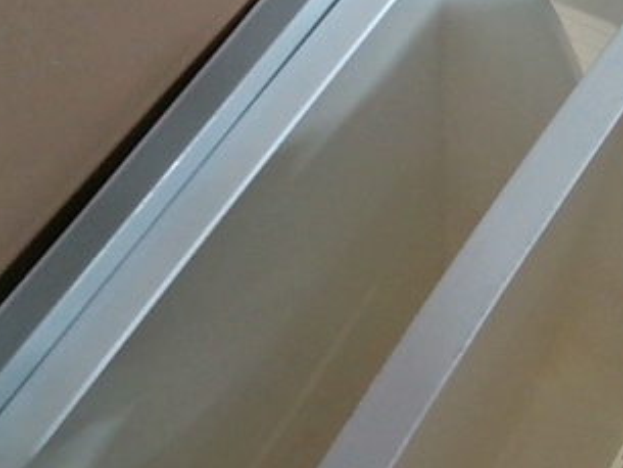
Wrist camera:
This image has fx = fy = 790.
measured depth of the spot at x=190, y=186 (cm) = 17.4
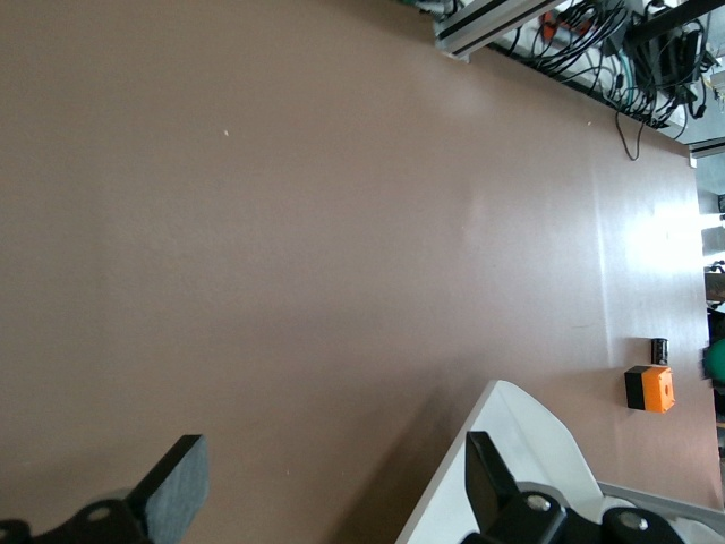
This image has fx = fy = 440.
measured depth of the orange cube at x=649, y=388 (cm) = 87.1
